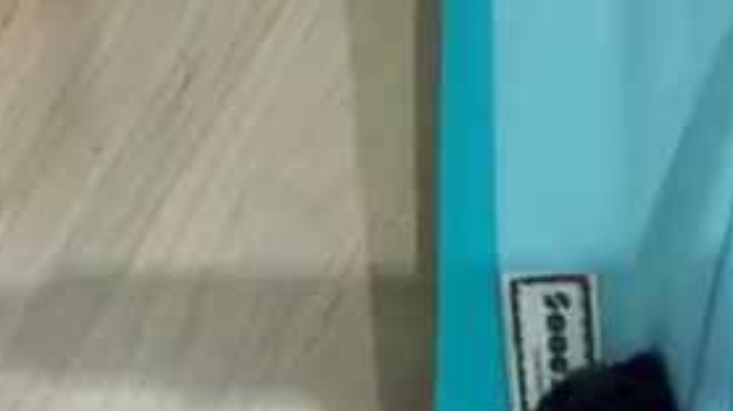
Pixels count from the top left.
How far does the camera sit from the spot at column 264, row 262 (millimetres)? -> 258 mm
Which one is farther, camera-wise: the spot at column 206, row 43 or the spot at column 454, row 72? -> The spot at column 206, row 43
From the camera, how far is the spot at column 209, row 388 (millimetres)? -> 249 mm
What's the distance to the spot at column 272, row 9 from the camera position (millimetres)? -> 273 mm
